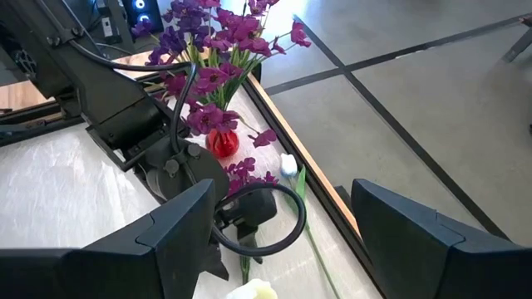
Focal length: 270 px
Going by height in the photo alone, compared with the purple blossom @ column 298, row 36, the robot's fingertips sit lower.
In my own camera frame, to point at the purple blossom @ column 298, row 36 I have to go up.
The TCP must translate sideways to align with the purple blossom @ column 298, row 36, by 0.039 m to the right.
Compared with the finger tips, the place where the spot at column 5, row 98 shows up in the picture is higher.
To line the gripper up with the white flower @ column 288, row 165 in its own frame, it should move 0.036 m to the right and 0.162 m down.
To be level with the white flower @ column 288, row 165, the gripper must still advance 0.383 m.
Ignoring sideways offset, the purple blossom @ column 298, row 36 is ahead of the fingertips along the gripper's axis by 0.338 m.
